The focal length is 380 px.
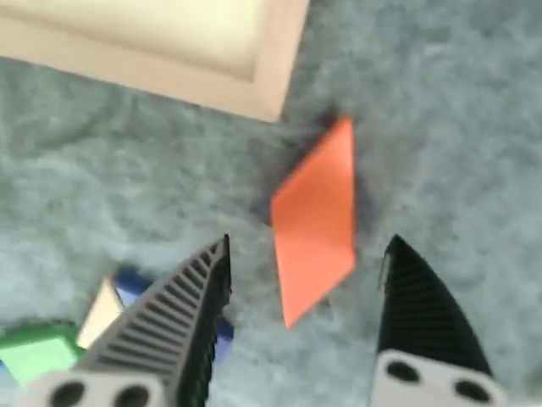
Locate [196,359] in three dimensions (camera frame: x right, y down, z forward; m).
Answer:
(-0.015, 0.036, 0.087)

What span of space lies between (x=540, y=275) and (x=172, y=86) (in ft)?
0.43

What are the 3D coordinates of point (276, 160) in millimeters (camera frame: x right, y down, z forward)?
(4, -12, 118)

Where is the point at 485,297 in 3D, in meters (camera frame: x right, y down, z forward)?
(0.076, 0.033, 0.132)

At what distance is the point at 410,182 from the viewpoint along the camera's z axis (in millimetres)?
118

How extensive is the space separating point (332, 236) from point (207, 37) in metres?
0.07

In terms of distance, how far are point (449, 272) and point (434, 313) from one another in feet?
0.15

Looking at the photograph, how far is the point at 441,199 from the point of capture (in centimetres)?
11.9

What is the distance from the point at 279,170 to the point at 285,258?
0.093 ft

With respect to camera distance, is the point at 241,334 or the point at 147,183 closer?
the point at 147,183

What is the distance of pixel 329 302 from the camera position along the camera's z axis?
0.14 metres

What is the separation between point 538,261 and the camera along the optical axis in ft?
0.41

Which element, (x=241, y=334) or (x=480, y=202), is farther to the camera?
(x=241, y=334)

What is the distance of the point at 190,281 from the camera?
10.2cm

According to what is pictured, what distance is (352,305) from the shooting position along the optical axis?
136 mm

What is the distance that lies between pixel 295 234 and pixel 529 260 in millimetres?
77

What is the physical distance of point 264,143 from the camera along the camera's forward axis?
11.6 cm

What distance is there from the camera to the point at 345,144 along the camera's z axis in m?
0.11

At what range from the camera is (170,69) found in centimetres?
10.4

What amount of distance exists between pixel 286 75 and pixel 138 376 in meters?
0.08
